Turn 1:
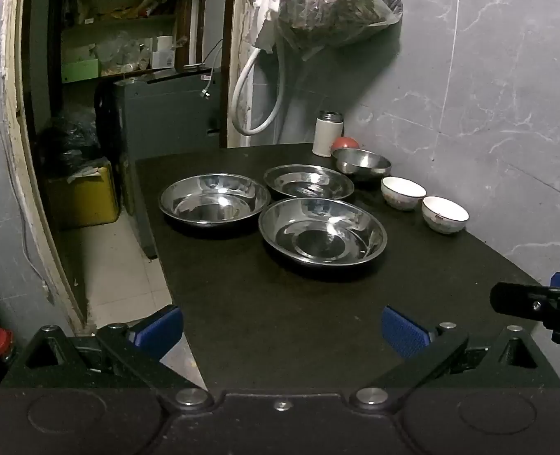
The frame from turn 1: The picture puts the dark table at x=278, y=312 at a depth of 301 mm.
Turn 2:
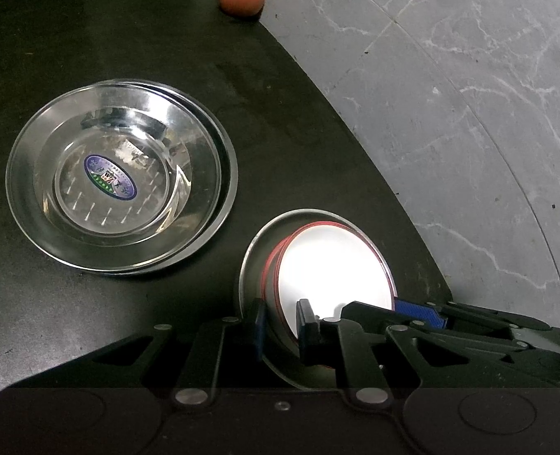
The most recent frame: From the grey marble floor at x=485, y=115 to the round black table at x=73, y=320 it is 400 mm.
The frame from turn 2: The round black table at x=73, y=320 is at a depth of 159 mm.
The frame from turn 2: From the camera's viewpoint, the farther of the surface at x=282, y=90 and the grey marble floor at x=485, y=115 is the surface at x=282, y=90.
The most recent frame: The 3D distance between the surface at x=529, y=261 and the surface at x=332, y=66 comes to 347 mm.
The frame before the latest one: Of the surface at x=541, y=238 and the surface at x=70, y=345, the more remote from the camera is the surface at x=541, y=238.
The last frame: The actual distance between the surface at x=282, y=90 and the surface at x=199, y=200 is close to 212 mm.
